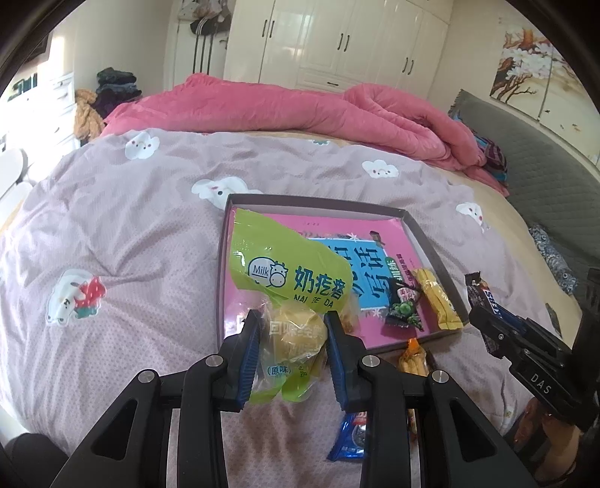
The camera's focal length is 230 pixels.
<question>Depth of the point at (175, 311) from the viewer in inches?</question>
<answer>Roughly 8.0 inches.</answer>
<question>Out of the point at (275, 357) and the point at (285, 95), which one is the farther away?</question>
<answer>The point at (285, 95).</answer>
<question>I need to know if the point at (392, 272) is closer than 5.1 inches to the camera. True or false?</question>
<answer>False.</answer>
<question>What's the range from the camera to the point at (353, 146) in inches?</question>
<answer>Roughly 21.4 inches.</answer>
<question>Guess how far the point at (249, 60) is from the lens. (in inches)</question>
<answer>Roughly 68.3 inches.</answer>
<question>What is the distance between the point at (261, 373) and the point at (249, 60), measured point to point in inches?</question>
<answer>Roughly 106.5 inches.</answer>
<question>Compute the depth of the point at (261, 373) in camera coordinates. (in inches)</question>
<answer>Roughly 4.2 inches.</answer>
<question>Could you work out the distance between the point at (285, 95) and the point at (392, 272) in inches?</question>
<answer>Roughly 25.9 inches.</answer>
